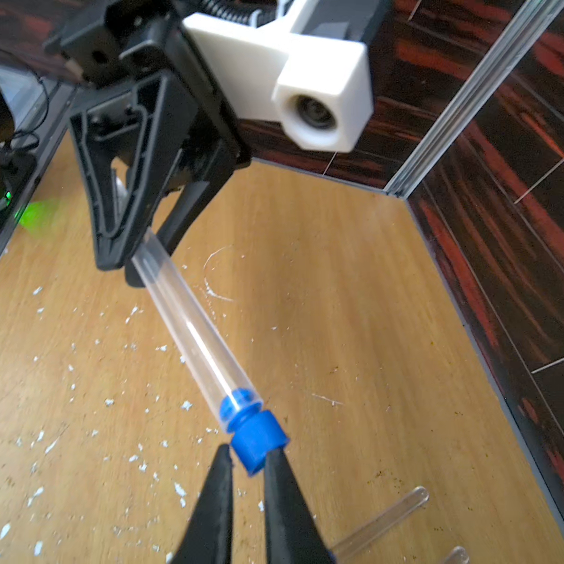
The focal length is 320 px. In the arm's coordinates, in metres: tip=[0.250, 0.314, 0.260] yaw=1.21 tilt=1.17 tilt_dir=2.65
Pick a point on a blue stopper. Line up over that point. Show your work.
Blue stopper: pixel (257, 437)
Spot straight below the gripper: (236, 463)
Error right in the image ≈ 0.005 m
Error up in the image ≈ 0.006 m
Image right, in the arm's axes = (cos(yaw), sin(yaw)) = (cos(1.21), sin(1.21)) = (0.353, 0.936)
Image up, in the arm's axes = (-sin(yaw), cos(yaw)) = (-0.936, 0.353)
Move = error right · image right + error up · image up = 0.005 · (0.353, 0.936) + 0.006 · (-0.936, 0.353) = (-0.004, 0.007) m
New position = tip + move = (0.250, 0.314) + (-0.004, 0.007) = (0.246, 0.321) m
Length of the move = √((-0.004)² + 0.007²) = 0.008 m
Lined up before the move (within 0.02 m)? 0.008 < 0.02, so yes
